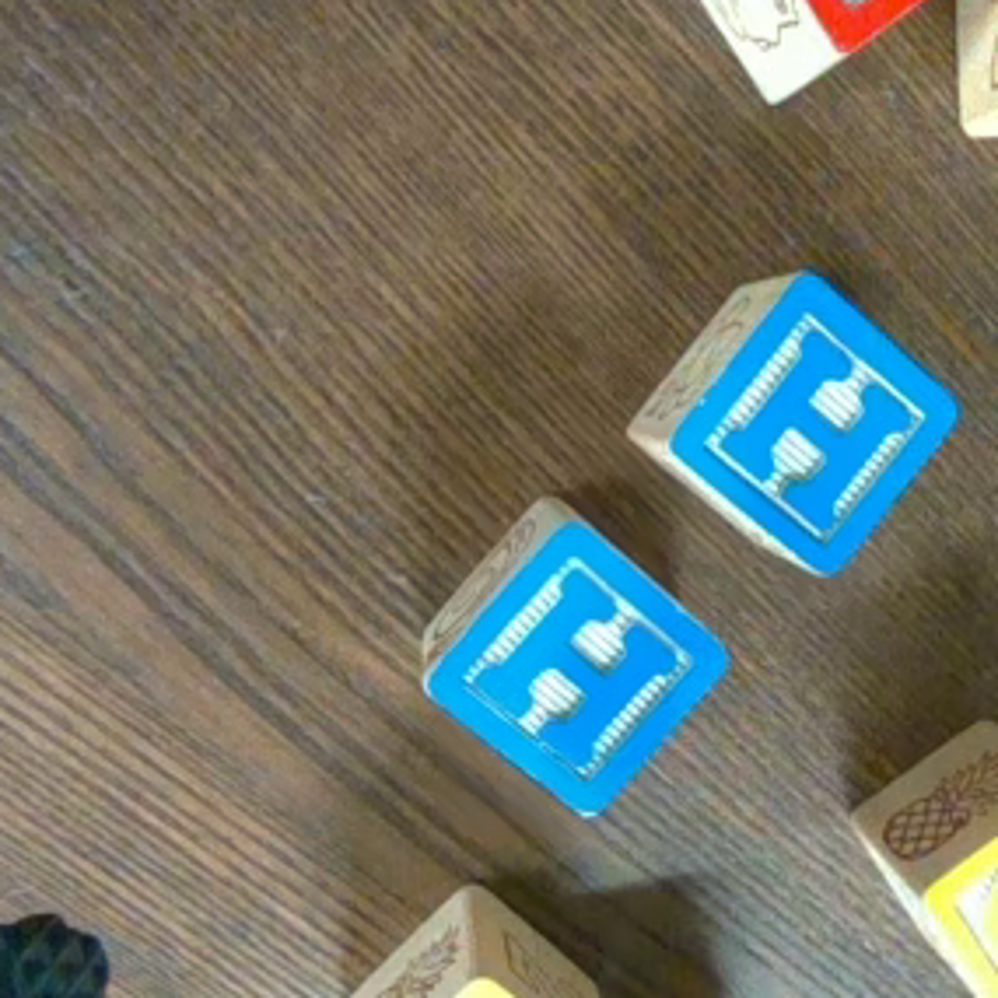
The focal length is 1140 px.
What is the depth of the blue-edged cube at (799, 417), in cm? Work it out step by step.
Real span: about 3.2 cm
Opposite edges: (721, 513), (874, 326)
Span in pixels = sqrt((874 - 721)^2 + (513 - 326)^2) = 242 px
Distance = focal length * real span / span in pixels = 1140 * 3.2 / 242 = 15.1 cm
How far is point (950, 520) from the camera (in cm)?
18.9
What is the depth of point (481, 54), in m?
0.162
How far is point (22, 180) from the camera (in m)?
0.154
